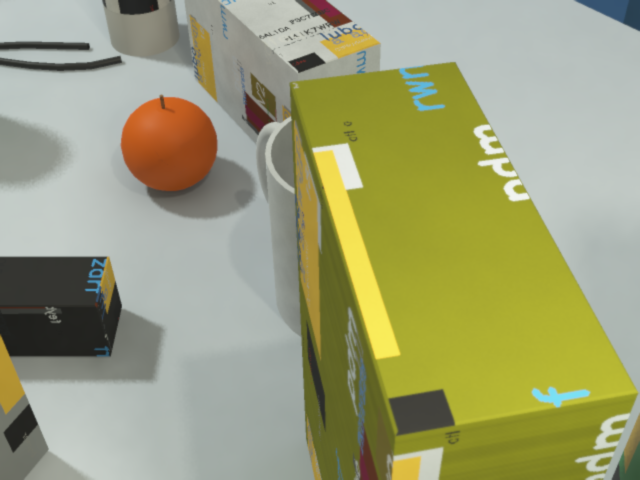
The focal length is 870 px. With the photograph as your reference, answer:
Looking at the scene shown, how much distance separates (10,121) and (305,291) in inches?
16.29

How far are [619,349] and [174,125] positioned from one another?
31.5 cm

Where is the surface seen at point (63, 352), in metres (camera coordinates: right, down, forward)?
(-0.150, 0.066, 0.511)

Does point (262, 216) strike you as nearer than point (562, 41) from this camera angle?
Yes

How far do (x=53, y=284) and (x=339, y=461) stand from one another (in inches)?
9.26

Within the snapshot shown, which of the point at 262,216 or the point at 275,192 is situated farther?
the point at 262,216

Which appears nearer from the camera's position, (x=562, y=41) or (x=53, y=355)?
(x=53, y=355)

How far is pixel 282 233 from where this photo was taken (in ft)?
1.560

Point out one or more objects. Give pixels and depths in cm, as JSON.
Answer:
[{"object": "box", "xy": [437, 296], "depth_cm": 23.7}]

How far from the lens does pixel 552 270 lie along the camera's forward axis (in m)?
0.243

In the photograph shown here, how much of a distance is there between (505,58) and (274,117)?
0.239 metres

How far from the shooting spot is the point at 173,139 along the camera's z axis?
578 millimetres

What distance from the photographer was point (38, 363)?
20.19 inches

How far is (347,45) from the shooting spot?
0.566 m

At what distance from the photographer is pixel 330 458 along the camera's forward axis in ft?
1.186

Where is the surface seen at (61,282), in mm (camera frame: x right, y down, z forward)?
(-147, 24, 495)

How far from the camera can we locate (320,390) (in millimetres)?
361

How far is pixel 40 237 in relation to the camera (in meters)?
0.589
